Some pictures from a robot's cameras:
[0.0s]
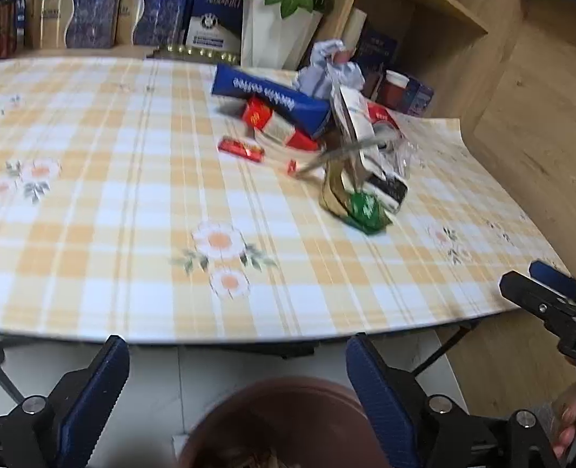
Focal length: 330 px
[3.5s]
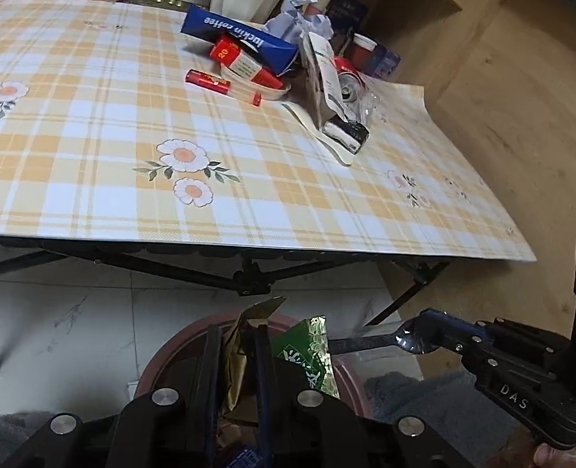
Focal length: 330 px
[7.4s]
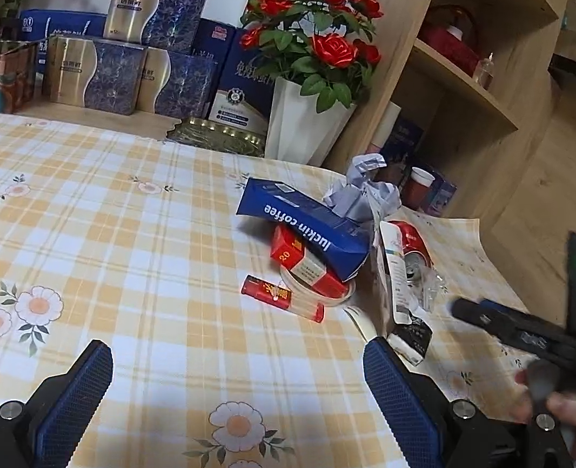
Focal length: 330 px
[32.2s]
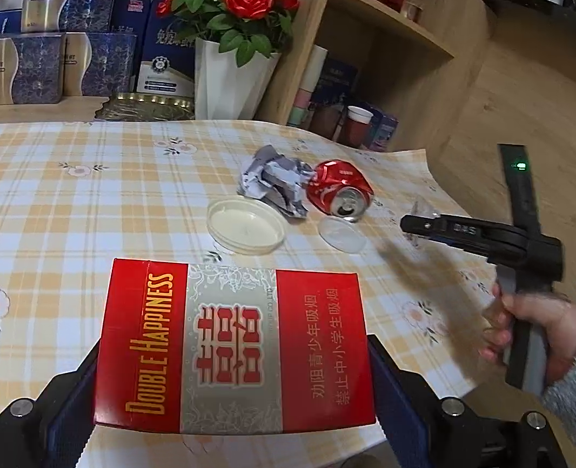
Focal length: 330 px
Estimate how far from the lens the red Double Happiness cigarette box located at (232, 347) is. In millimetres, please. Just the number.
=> 95
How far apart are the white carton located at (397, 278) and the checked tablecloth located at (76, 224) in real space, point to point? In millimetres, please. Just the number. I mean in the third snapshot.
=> 336
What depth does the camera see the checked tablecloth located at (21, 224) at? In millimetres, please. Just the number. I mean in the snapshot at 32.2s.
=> 254
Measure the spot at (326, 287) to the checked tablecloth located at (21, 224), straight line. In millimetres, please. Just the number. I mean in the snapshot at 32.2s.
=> 311
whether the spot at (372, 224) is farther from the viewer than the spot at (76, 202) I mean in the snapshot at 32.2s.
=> yes
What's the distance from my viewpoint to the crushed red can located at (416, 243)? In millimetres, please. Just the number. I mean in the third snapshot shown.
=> 460
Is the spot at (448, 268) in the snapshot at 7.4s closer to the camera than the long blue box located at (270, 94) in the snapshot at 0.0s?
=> no
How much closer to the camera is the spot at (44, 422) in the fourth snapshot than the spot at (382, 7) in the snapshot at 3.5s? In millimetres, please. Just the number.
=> 868
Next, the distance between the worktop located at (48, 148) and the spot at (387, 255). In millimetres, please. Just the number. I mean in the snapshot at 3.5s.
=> 274
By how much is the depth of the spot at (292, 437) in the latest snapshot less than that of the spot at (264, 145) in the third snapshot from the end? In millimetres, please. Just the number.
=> 90
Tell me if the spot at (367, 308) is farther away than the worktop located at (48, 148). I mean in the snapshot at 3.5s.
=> yes
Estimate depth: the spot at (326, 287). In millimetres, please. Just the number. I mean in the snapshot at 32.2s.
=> 116
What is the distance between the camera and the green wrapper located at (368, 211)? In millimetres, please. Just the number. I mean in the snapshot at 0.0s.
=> 307
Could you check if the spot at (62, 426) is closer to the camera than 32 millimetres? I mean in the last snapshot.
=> no
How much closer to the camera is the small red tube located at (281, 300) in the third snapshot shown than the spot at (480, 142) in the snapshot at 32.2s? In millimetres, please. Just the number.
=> 484
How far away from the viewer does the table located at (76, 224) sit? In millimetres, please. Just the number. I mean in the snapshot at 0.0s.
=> 203
